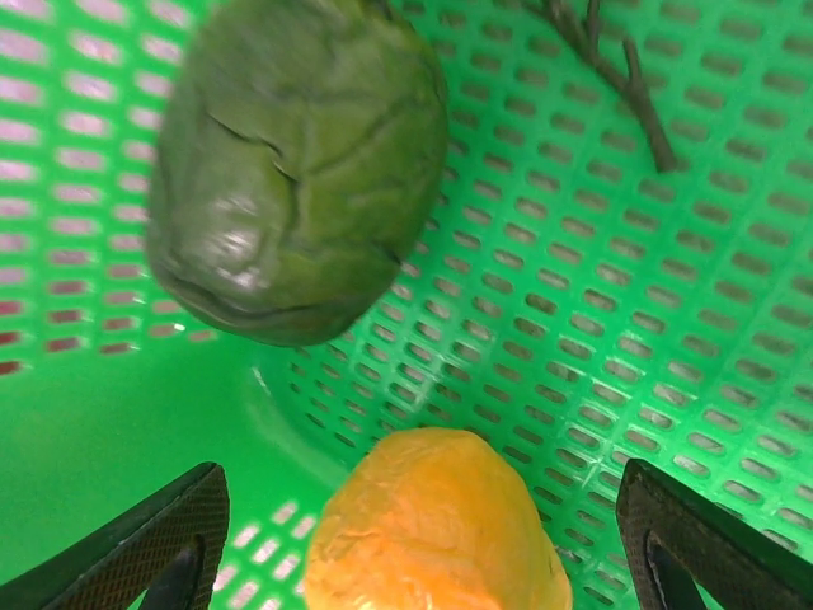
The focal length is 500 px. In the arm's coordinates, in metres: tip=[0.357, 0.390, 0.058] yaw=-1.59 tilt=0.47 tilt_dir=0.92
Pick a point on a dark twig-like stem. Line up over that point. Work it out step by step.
Dark twig-like stem: pixel (631, 90)
Spot straight below the gripper: (438, 465)
Error right in the picture ≈ 0.033 m
Error up in the picture ≈ 0.076 m
Picture right, in the arm's axes = (cos(yaw), sin(yaw)) = (cos(-1.59), sin(-1.59)) = (-0.019, -1.000)
Picture up, in the arm's axes = (-sin(yaw), cos(yaw)) = (1.000, -0.019)
Move = error right × picture right + error up × picture up = 0.033 × (-0.019, -1.000) + 0.076 × (1.000, -0.019) = (0.075, -0.034) m
Goal = tip + move = (0.357, 0.390) + (0.075, -0.034) = (0.432, 0.356) m
Length of the move = √(0.075² + (-0.034)²) = 0.082 m
Lined up to begin with (within 0.02 m)? 0.082 ≥ 0.02, so no
